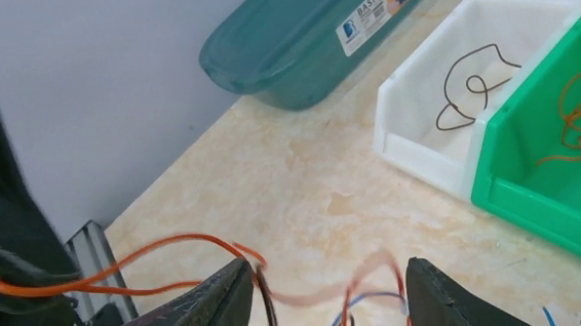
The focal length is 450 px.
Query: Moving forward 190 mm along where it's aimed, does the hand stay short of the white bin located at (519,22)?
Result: Yes.
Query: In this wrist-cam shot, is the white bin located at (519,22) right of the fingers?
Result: Yes.
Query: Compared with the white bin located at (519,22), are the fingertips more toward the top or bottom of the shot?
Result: Bottom.
